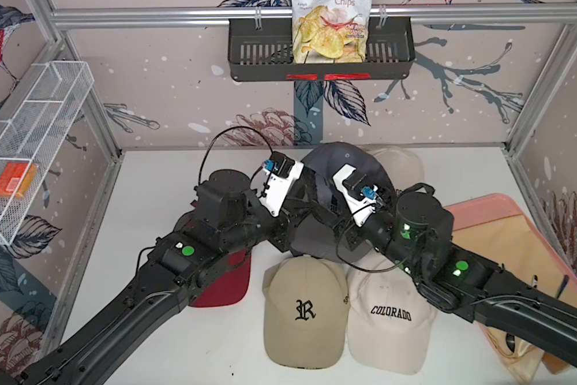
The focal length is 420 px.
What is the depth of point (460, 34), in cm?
102.9
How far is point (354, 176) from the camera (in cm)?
57.6
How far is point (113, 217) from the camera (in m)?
1.099
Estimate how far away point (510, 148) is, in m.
1.259
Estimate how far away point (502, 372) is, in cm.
83.1
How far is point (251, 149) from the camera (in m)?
1.256
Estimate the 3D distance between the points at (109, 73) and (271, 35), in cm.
45.4
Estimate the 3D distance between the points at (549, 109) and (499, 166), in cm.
19.3
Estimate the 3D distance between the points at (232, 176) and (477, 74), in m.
0.845
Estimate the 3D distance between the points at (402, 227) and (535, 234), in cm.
67.5
